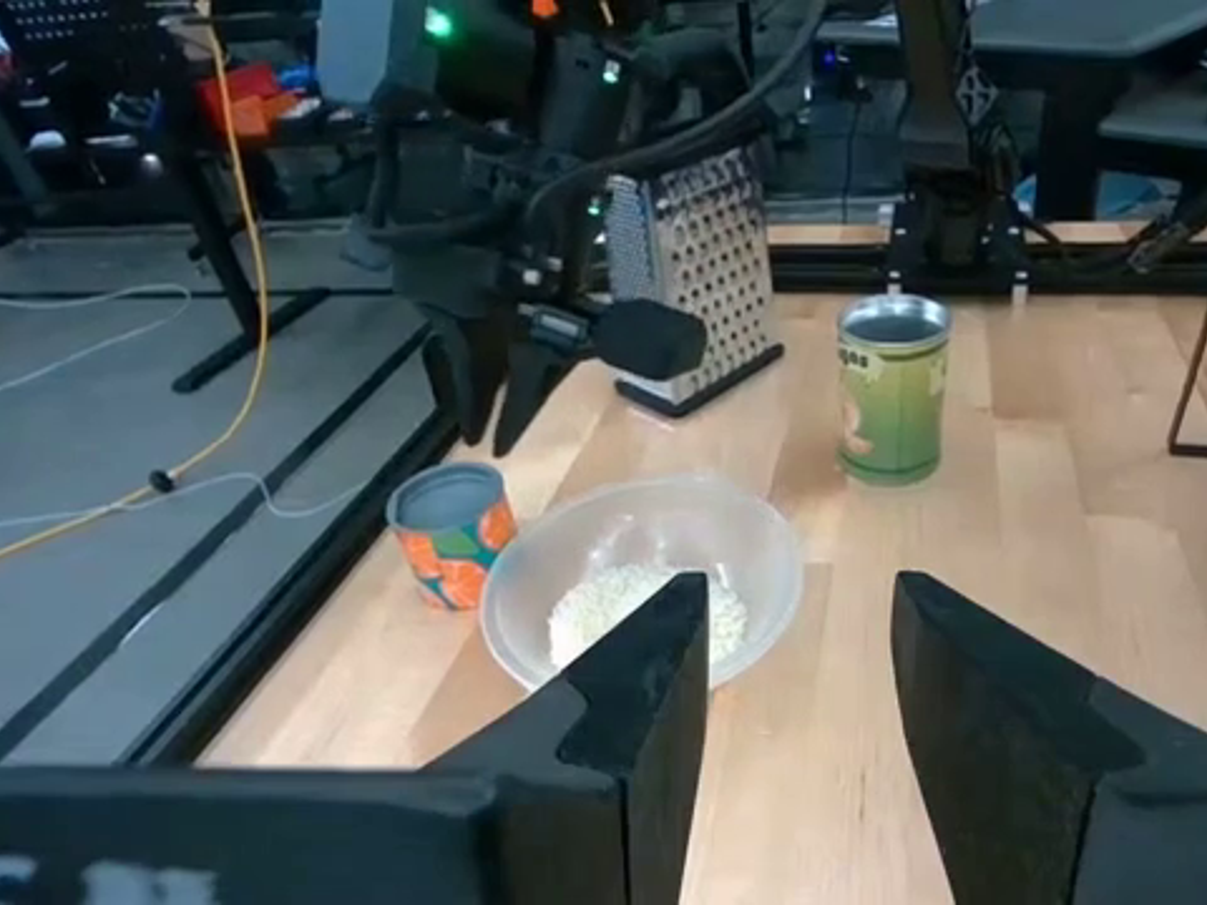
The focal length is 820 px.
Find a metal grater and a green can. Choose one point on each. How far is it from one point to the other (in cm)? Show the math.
Metal grater: pixel (690, 250), depth ≈ 56.2 cm
Green can: pixel (891, 325), depth ≈ 49.5 cm
Offset in the image plane ≈ 14.0 cm
Depth offset = 56.2 − 49.5 = 6.7 cm
Total distance = √(offset in the image plane² + depth offset²) = √(14.0² + 6.7²) = 15.5 cm
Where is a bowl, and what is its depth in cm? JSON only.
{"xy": [682, 524], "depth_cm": 45.9}
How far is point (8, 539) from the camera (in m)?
2.06
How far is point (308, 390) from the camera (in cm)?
258.0
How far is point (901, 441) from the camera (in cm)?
49.5
